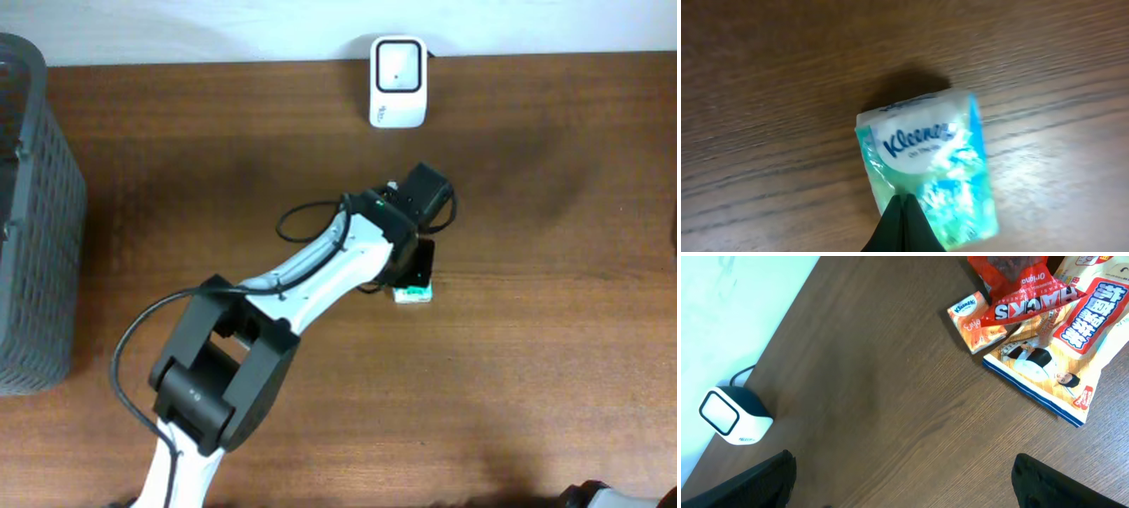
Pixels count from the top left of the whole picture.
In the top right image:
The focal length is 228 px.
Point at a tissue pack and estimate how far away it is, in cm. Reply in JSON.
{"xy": [925, 168], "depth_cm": 9.3}
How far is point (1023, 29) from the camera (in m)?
0.115
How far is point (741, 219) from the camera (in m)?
0.116
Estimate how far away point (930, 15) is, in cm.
10.7
